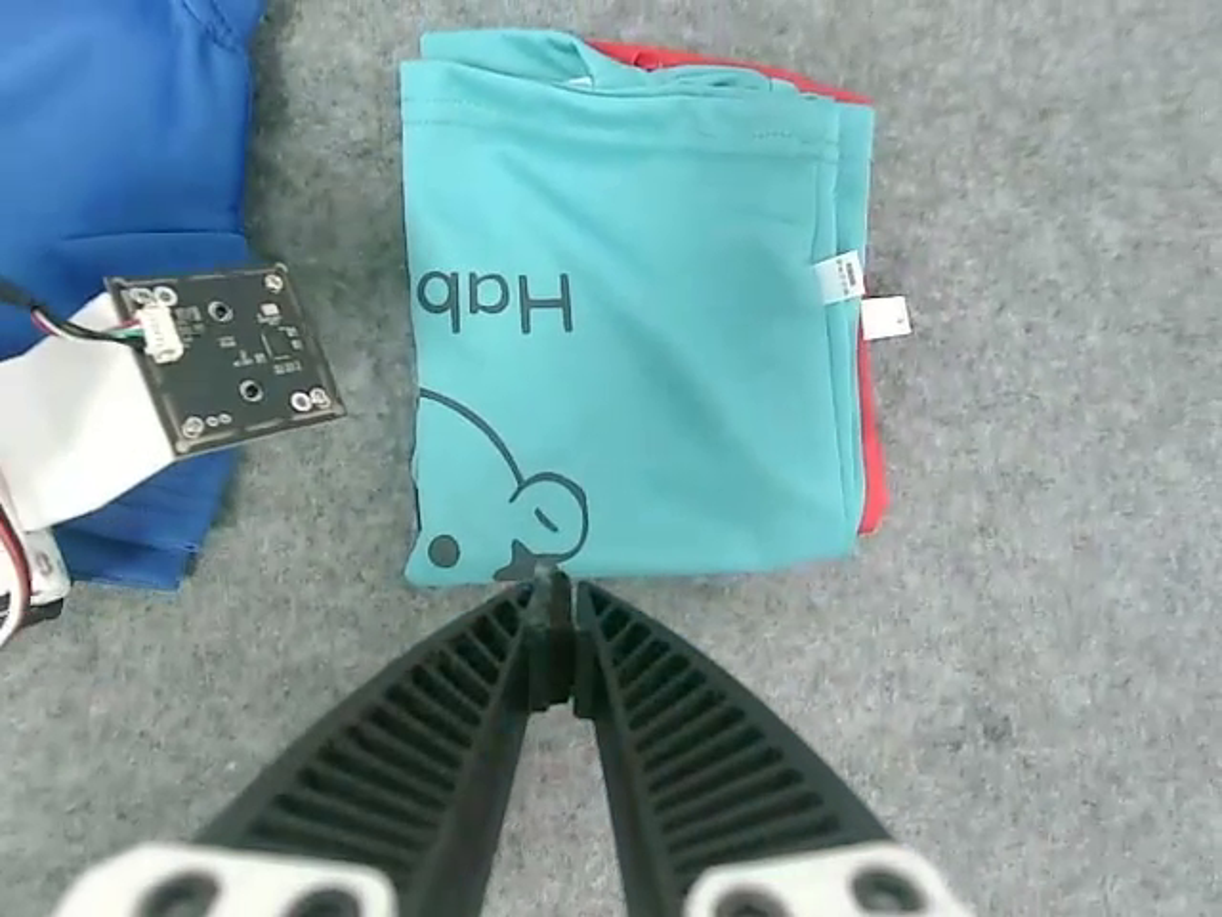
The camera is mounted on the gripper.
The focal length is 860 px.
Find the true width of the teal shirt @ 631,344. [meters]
0.176

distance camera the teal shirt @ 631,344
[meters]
0.275

